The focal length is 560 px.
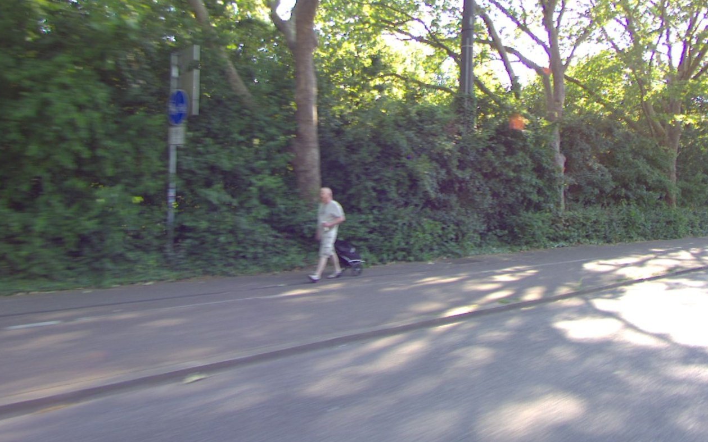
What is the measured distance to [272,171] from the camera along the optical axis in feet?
39.8

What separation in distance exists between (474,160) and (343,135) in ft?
17.2

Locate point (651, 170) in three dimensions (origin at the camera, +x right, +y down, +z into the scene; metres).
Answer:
(12.00, -1.99, 23.31)

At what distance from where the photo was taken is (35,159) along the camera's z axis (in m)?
8.06

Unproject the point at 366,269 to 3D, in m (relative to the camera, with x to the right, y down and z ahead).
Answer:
(0.25, 0.92, 11.19)

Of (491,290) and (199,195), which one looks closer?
(491,290)

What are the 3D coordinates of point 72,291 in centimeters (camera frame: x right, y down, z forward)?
(-402, 97, 780)

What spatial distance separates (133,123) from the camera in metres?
9.20

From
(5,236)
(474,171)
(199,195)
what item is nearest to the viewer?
(5,236)

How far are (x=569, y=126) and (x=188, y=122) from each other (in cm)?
1583

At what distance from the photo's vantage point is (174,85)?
9.82 m

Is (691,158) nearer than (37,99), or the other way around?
(37,99)

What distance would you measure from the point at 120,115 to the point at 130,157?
0.71 m

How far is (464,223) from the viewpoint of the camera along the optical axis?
15.8 meters

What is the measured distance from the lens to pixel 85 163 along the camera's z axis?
866 centimetres

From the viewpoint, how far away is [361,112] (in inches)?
570

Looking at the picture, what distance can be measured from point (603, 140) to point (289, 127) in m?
13.9

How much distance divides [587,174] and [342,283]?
14207 mm

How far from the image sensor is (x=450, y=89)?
18563 mm

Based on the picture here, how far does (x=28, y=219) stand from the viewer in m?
7.85

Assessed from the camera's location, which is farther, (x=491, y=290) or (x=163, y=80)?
(x=163, y=80)

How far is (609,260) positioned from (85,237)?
12284 mm

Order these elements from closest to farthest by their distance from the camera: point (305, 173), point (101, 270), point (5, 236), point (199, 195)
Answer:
point (5, 236) → point (101, 270) → point (199, 195) → point (305, 173)
